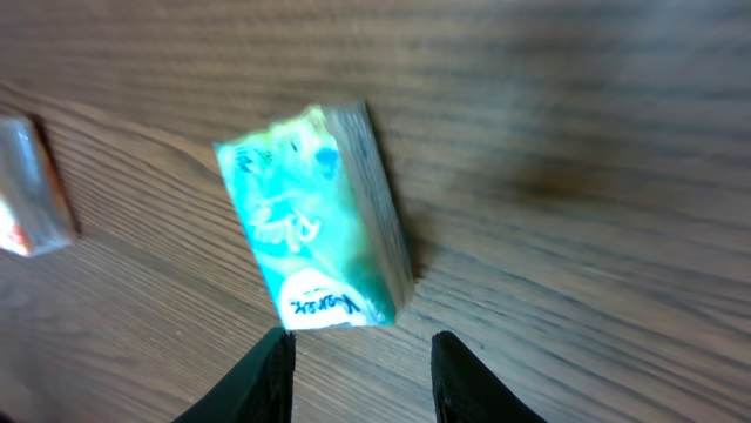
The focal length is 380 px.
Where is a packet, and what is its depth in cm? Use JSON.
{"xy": [300, 168], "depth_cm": 11.7}
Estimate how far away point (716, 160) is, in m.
0.098
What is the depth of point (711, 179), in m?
0.099
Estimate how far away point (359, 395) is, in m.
0.176
